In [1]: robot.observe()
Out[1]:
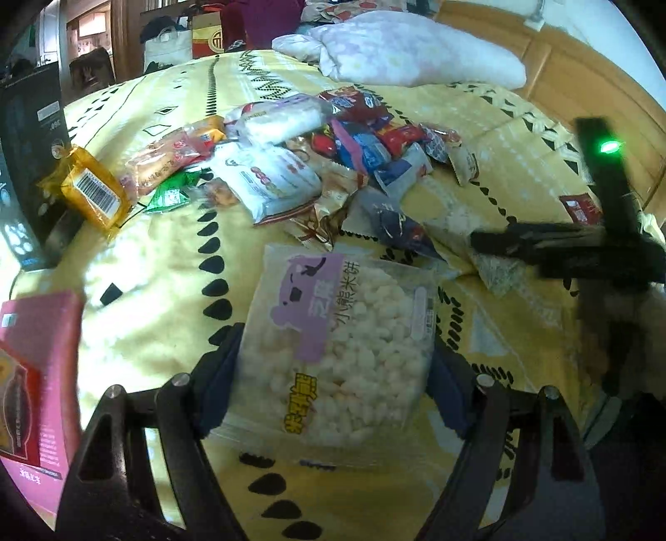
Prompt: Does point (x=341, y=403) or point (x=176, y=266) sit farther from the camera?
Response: point (x=176, y=266)

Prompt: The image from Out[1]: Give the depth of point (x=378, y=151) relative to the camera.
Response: 21.9 centimetres

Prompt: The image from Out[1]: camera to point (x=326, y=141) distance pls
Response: 21.3 centimetres

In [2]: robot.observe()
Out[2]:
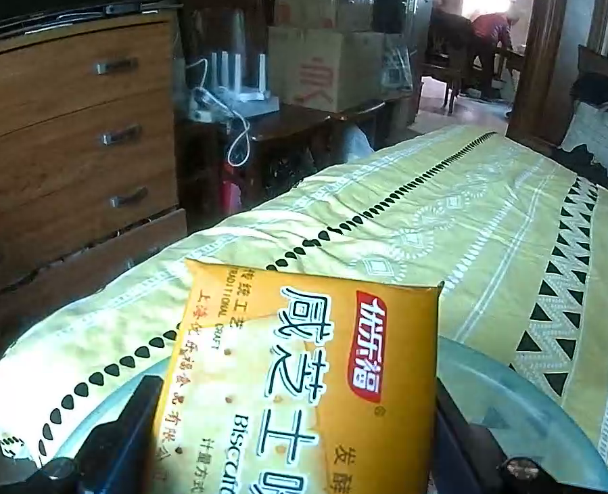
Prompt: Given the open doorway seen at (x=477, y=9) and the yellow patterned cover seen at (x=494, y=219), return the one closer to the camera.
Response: the yellow patterned cover

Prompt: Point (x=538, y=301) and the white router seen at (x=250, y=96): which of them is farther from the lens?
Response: the white router seen at (x=250, y=96)

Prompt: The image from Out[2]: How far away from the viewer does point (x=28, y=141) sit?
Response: 73.6 centimetres

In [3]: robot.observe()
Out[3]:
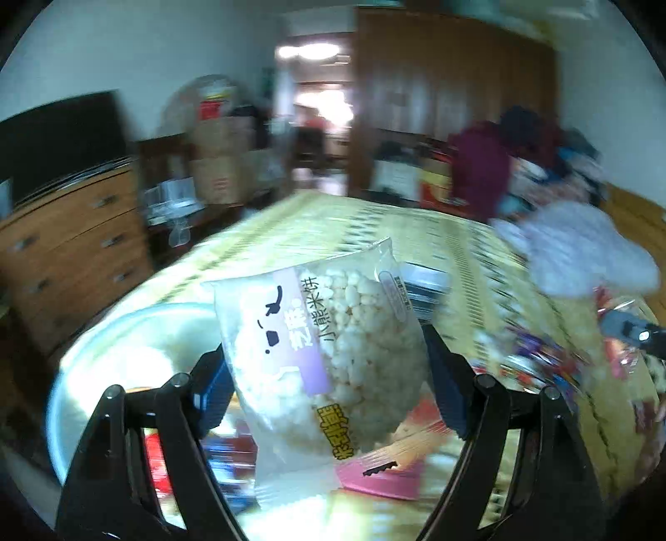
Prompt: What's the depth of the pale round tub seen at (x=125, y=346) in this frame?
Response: 25.8 centimetres

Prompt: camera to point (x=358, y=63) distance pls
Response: 164.0 centimetres

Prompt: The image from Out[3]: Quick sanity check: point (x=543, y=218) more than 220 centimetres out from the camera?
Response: no

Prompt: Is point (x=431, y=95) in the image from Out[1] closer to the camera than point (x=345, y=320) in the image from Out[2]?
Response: no

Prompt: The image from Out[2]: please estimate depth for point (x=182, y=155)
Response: 130.2 centimetres

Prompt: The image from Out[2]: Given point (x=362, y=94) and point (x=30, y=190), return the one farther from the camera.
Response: point (x=362, y=94)

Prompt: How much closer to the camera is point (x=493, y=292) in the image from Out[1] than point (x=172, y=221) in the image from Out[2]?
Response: 100.1 centimetres

